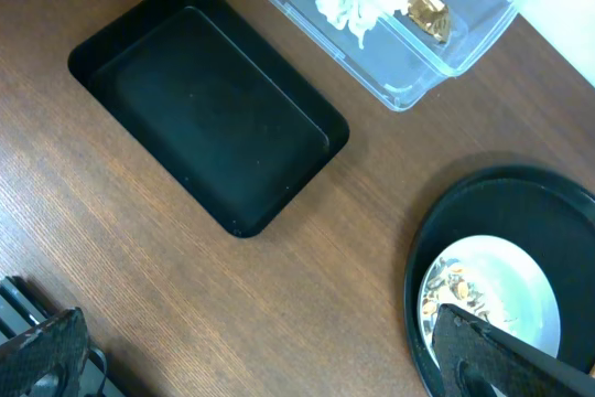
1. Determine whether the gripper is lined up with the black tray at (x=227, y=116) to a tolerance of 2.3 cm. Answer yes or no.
no
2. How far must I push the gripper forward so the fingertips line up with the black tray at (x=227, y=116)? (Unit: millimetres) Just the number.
356
